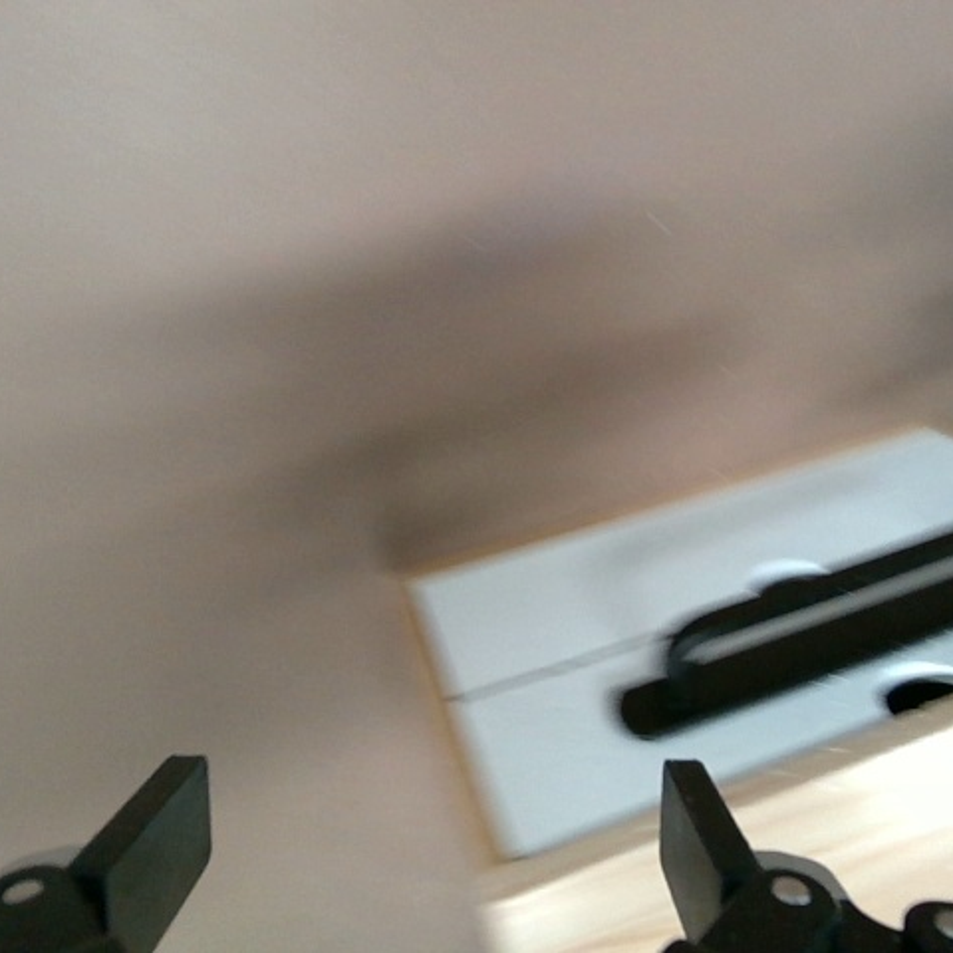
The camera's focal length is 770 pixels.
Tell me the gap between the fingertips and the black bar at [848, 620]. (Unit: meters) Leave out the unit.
0.203
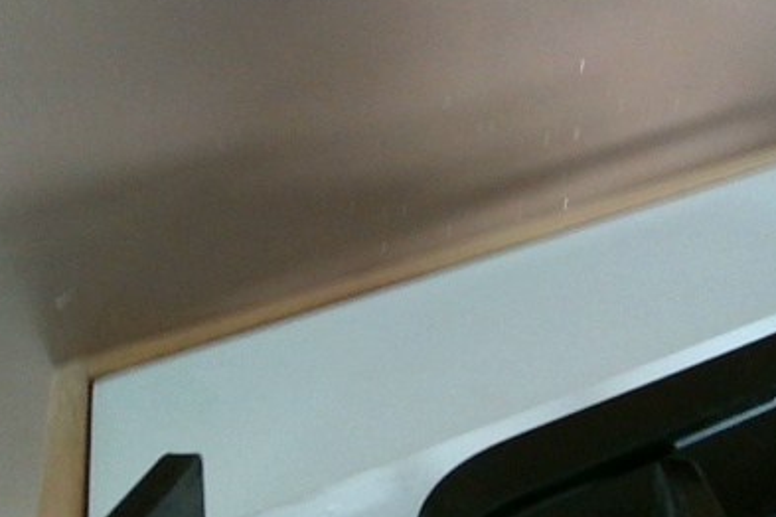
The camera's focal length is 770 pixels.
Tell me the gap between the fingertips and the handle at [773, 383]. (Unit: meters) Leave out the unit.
0.074
